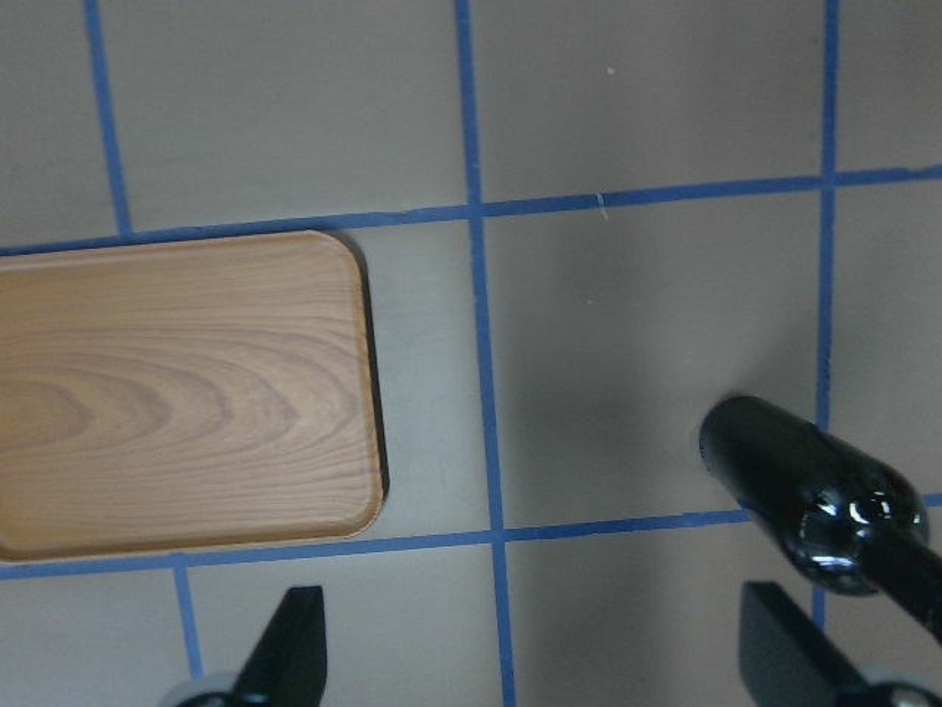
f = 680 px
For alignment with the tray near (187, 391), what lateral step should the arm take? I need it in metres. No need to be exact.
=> Left: 0.22 m
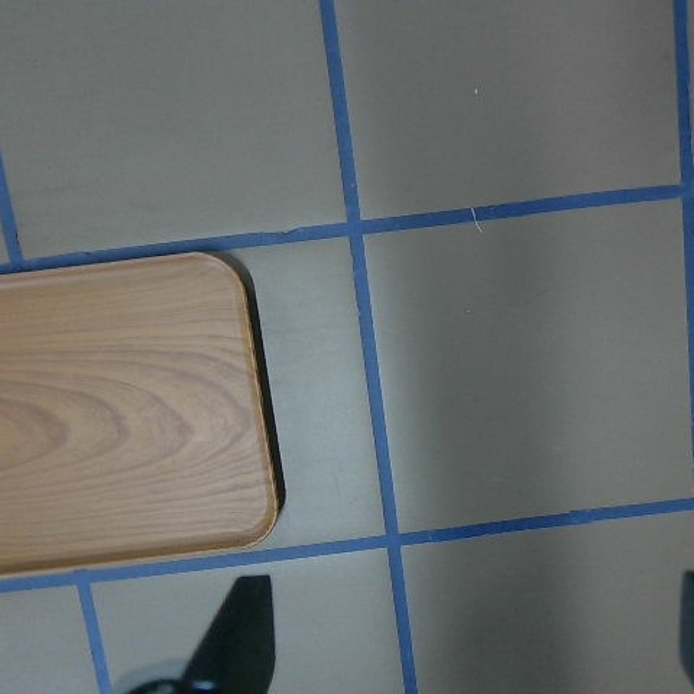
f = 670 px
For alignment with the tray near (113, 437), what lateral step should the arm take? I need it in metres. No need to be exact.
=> Left: 0.24 m
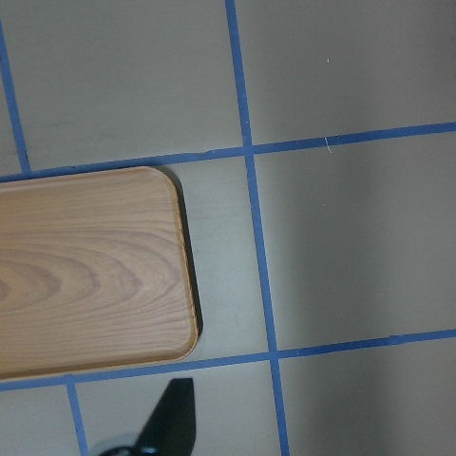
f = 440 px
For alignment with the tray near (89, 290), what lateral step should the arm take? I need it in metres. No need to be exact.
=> Left: 0.24 m
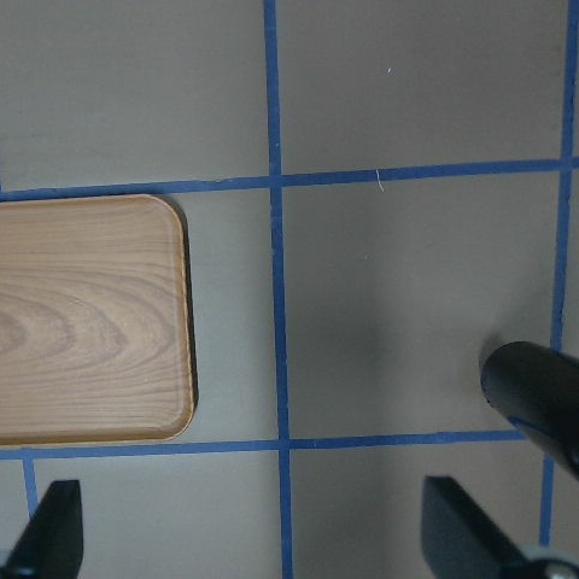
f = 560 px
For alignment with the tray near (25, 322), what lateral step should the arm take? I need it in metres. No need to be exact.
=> Left: 0.17 m
